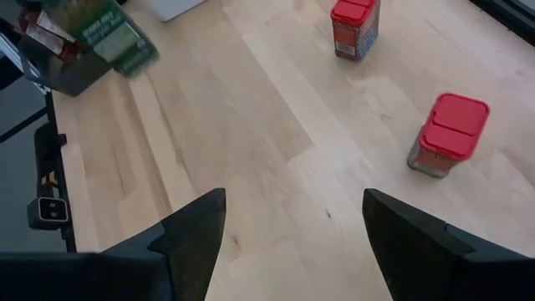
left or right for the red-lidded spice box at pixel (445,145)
I'm going with right.
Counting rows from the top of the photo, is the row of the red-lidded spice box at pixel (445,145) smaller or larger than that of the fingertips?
The row number is smaller for the red-lidded spice box at pixel (445,145).
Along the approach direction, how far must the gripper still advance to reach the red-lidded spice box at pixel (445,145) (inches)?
5.8 in.
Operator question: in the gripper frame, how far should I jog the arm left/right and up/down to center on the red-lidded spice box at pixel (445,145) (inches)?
It's 6.3 in to the right and 1.2 in down.
